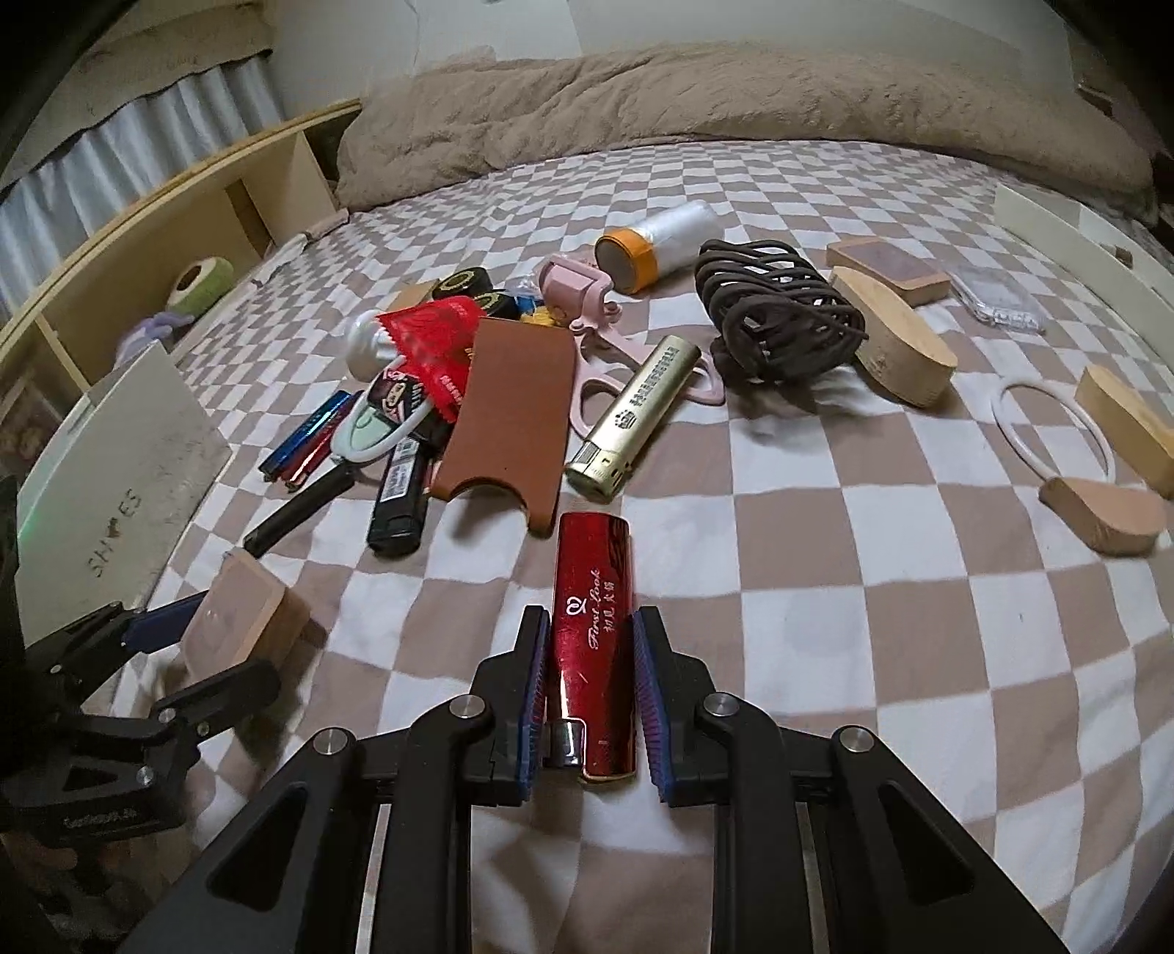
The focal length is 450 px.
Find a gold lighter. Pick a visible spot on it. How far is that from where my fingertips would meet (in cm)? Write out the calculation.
Where the fingertips would meet: pixel (594, 630), depth ≈ 12.9 cm
Gold lighter: pixel (605, 459), depth ≈ 16.3 cm
Forward = object depth - fingertip depth = 16.3 - 12.9 = 3.4 cm
Right of the fingertips ≈ 0.4 cm
Down from the fingertips ≈ -5.3 cm
Distance = sqrt(forward^2 + right^2 + down^2) = sqrt(3.4^2 + 0.4^2 + (-5.3)^2) = 6.3 cm
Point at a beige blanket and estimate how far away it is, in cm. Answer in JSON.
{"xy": [454, 137], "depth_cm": 62.4}
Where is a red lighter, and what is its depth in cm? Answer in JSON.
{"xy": [588, 700], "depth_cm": 10.3}
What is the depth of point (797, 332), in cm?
14.6
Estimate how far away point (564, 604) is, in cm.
11.8
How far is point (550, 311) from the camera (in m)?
0.23
